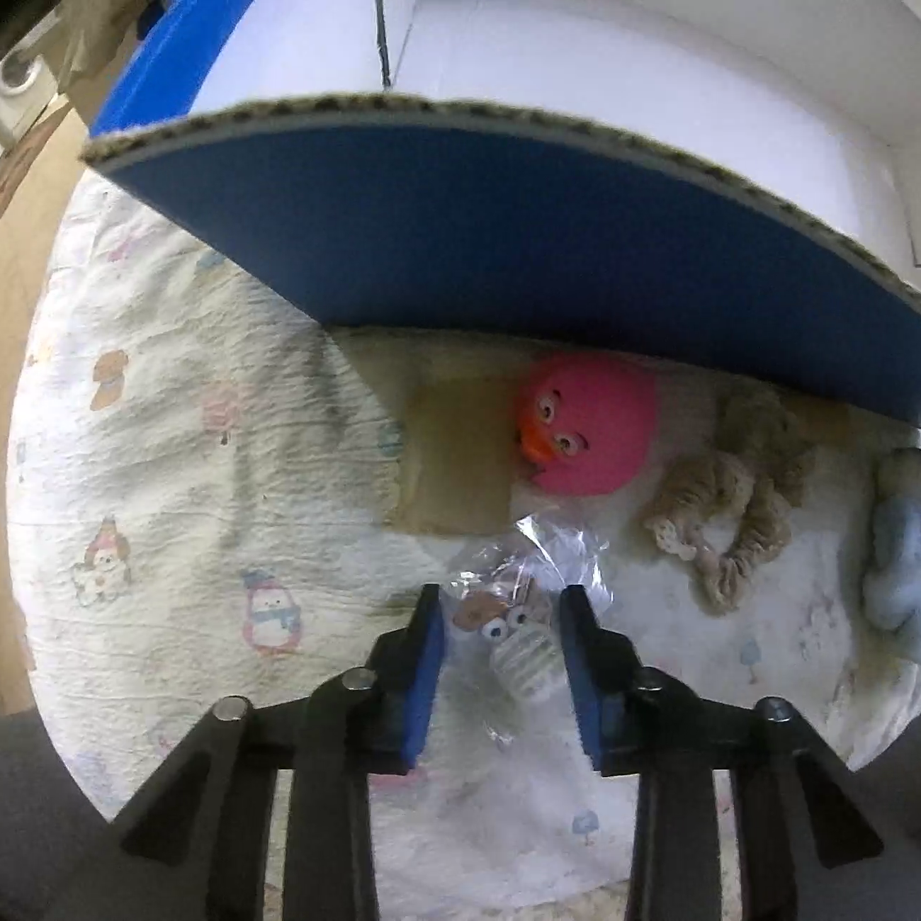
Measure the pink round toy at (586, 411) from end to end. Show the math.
Physical span ≈ 4.1 cm
Endpoints: (586, 353), (586, 494)
Span in pixels = 494 − 353 = 141 px
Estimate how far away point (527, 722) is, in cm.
12.3
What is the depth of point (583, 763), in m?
0.12
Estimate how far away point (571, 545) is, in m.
0.13
